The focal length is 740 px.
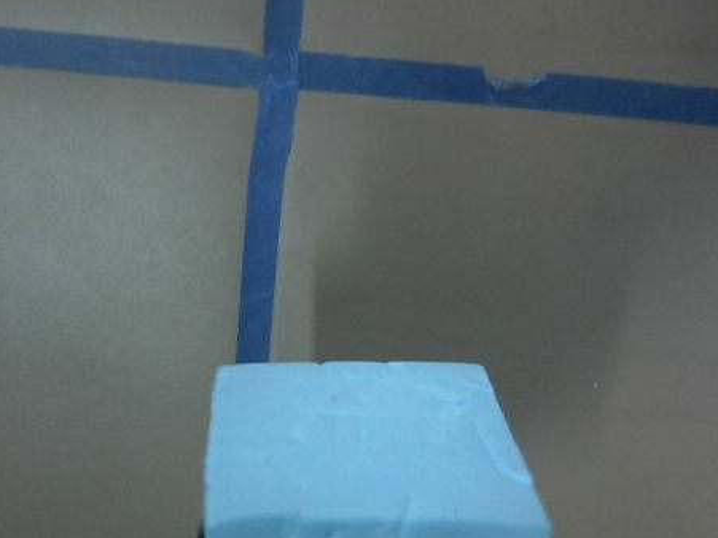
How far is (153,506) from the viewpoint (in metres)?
0.234

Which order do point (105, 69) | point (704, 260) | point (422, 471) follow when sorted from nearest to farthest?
point (422, 471)
point (105, 69)
point (704, 260)

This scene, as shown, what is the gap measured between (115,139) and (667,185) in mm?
153

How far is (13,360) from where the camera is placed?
21.8 cm

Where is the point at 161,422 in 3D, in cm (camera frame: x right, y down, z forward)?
(-6.1, 4.8, 22.6)

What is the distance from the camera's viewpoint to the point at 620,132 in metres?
0.207

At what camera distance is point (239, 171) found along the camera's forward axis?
205mm

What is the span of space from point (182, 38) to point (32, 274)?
0.081 metres

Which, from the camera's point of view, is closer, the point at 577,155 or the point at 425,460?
the point at 425,460

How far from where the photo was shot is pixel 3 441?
8.89 inches

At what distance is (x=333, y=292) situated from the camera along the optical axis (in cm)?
21.6

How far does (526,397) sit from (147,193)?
0.418 feet

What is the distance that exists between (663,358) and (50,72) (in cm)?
19.3

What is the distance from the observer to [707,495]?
0.240m

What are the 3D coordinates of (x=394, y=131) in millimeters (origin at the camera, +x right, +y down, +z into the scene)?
(9, -37, 204)

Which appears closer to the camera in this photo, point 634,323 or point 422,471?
point 422,471

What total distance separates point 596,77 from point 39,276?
165 mm

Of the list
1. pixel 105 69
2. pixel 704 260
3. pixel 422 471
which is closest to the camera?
pixel 422 471

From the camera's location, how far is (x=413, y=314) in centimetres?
21.9

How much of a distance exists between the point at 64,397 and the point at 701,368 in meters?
0.193

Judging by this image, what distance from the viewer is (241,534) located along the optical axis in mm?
115

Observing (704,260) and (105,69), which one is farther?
(704,260)

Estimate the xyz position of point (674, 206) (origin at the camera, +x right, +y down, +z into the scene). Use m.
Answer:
(0.087, -0.017, 0.213)
